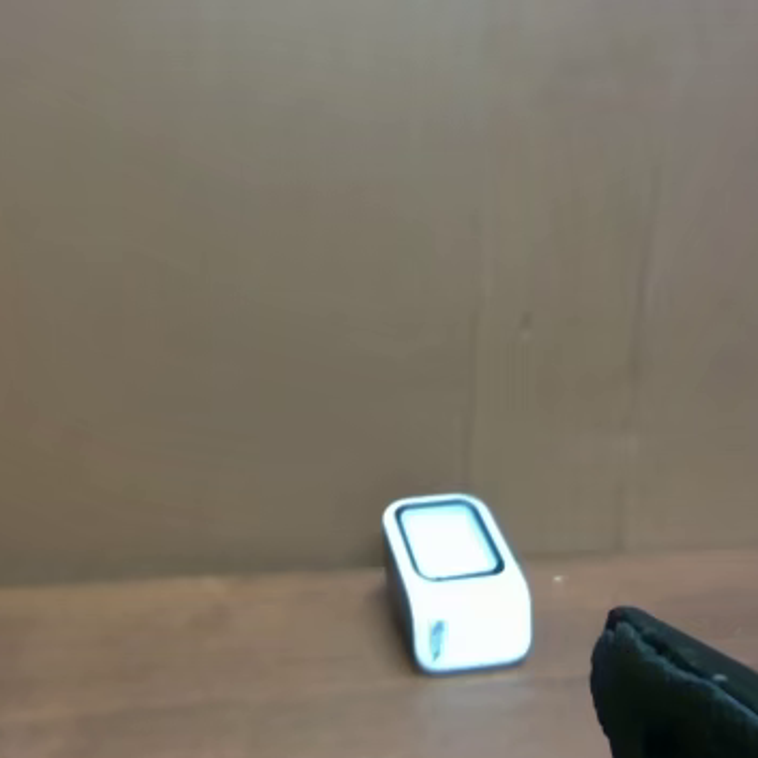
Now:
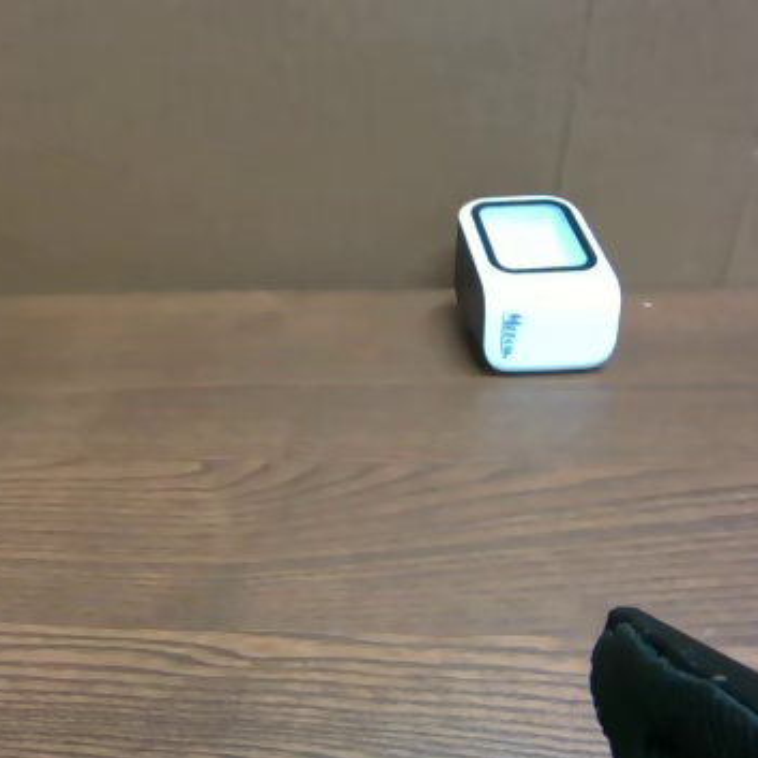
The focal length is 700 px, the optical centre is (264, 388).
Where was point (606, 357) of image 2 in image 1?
[525, 652]
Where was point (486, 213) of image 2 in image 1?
[407, 516]
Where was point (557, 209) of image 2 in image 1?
[468, 509]
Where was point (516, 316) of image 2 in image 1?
[441, 623]
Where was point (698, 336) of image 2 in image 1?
[604, 614]
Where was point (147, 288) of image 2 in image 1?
[101, 573]
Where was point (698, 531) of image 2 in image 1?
out of view
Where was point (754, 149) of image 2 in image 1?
[625, 441]
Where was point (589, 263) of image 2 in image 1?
[499, 567]
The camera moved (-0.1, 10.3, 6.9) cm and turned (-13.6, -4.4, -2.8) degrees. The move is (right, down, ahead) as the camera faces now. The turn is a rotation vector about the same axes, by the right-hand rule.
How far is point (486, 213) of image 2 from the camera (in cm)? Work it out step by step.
Same point in image 1: (407, 516)
Lens distortion: small
With the camera's turn undone = (407, 516) rotated by (13.6, 4.4, 2.8) degrees = (459, 357)
Shift in y = 357 - 213 = 144 px
Pixels from centre = 357 - 388 = -31 px
Depth = (focal length * move down - pixels from centre * move ahead) / shift = (700 * 10.3 - (-31) * 6.9) / 144 = (7210 - (-213.9)) / 144 = 7423.9 / 144 = 51.6 cm
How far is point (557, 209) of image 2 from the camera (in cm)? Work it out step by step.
Same point in image 1: (468, 509)
Lens distortion: small
With the camera's turn undone = (468, 509) rotated by (13.6, 4.4, 2.8) degrees = (522, 354)
Shift in y = 354 - 209 = 145 px
Pixels from centre = 354 - 388 = -34 px
Depth = (focal length * move down - pixels from centre * move ahead) / shift = (700 * 10.3 - (-34) * 6.9) / 145 = (7210 - (-234.6)) / 145 = 7444.6 / 145 = 51.3 cm
